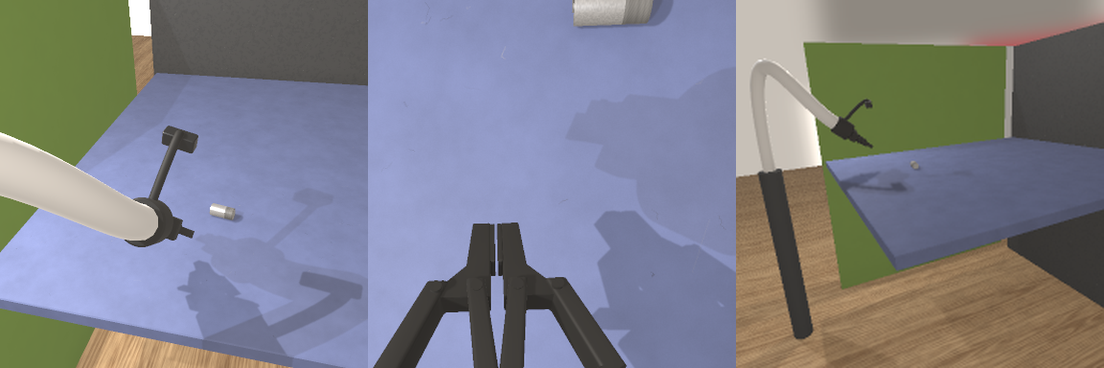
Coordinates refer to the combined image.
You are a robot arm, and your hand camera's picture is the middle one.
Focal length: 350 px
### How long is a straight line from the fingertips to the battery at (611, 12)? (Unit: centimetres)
~17.5 cm.

